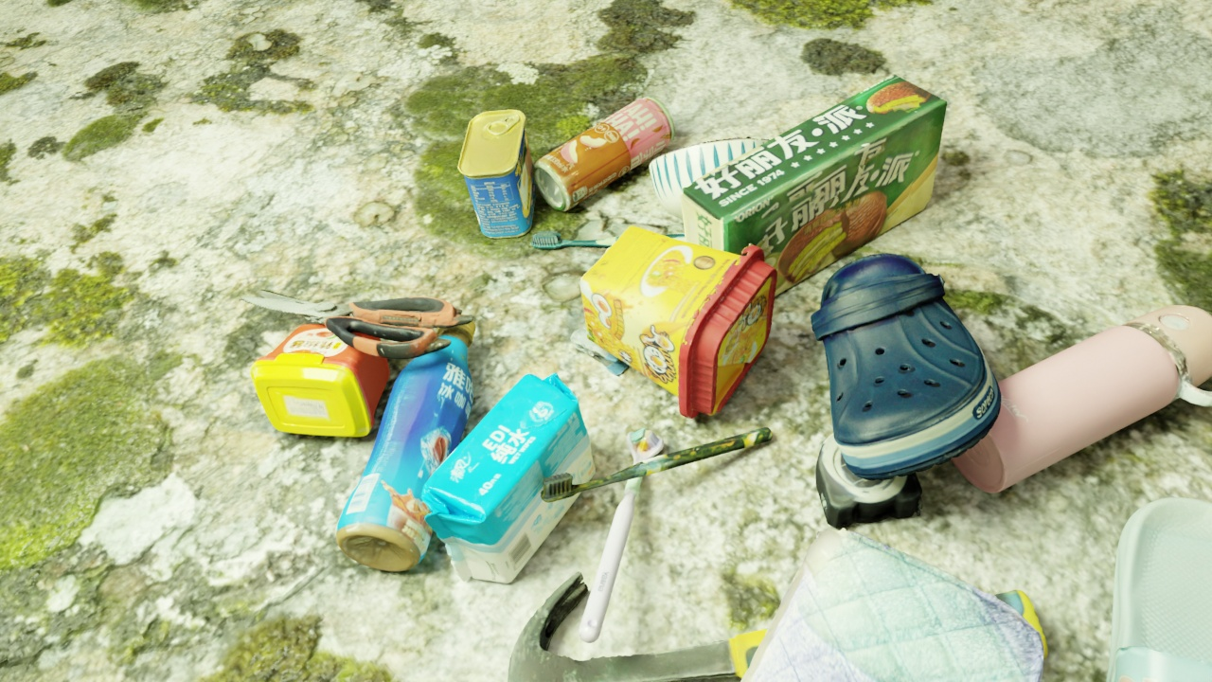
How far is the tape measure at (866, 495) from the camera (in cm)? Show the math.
Edge pixels: (816, 485), (920, 485)
True size across the view ≈ 7.3 cm
Apparent size = 920 − 816 = 104 px
Focal length ≈ 870 px
Depth = focal length × true size ÷ apparent size = 870 × 7.3 ÷ 104 = 61.1 cm
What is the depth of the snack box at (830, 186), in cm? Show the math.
Edge pixels: (690, 242), (946, 102)
True size across the view ≈ 25.1 cm
Apparent size = √((946 − 690)² + (242 − 102)²) = 292 px
Depth = focal length × true size ÷ apparent size = 870 × 25.1 ÷ 292 = 74.8 cm
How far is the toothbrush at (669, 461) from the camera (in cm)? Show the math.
Edge pixels: (540, 492), (769, 429)
True size across the view ≈ 16.8 cm
Apparent size = √((769 − 540)² + (492 − 429)²) = 238 px
Depth = focal length × true size ÷ apparent size = 870 × 16.8 ÷ 238 = 61.4 cm
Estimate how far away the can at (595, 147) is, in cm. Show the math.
Edge pixels: (540, 192), (666, 112)
True size across the view ≈ 15.1 cm
Apparent size = √((666 − 540)² + (192 − 112)²) = 149 px
Depth = focal length × true size ÷ apparent size = 870 × 15.1 ÷ 149 = 88.2 cm
